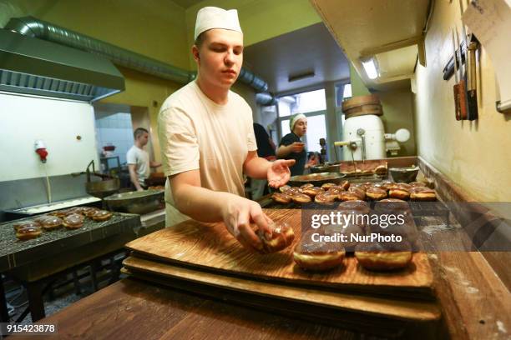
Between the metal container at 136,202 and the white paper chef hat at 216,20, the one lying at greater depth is the metal container.
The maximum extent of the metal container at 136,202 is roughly 41.3 cm.
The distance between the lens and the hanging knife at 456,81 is 108.9 cm.
